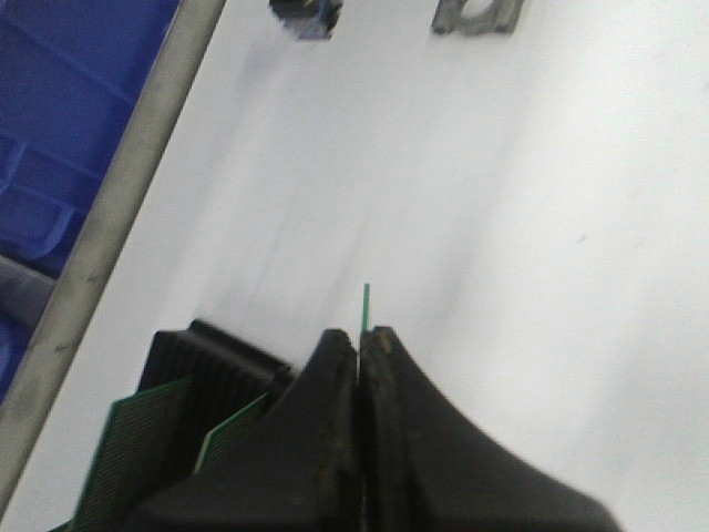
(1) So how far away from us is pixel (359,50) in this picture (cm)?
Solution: 38.2 centimeters
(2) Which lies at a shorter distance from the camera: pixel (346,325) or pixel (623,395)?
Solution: Pixel (623,395)
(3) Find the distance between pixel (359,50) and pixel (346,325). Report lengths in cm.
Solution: 19.3 centimeters
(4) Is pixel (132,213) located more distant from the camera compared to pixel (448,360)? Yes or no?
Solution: Yes
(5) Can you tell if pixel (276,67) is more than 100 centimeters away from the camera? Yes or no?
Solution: No
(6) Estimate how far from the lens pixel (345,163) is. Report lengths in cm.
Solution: 36.2 centimeters
